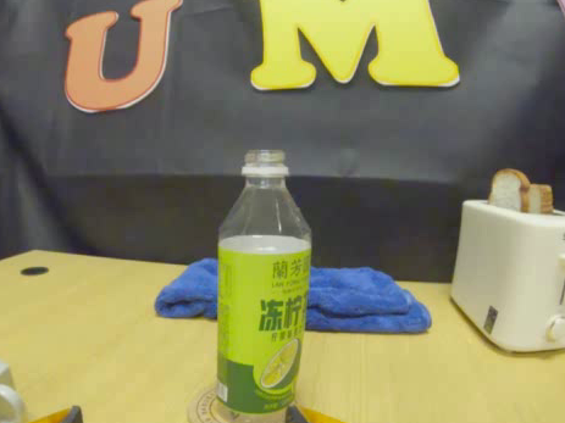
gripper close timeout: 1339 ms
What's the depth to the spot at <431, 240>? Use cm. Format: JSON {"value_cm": 59.7}
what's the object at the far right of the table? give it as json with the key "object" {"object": "white toaster with bread in it"}
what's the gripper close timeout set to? 1339 ms
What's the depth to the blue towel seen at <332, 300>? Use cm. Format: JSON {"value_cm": 46.2}
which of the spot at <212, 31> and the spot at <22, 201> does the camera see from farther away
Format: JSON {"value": "spot at <22, 201>"}
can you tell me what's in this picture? an open plastic bottle with a green label stands on a light wooden table, with a blue cloth behind it, a white toaster holding bread on the right, and a dark backdrop with big colourful letters.
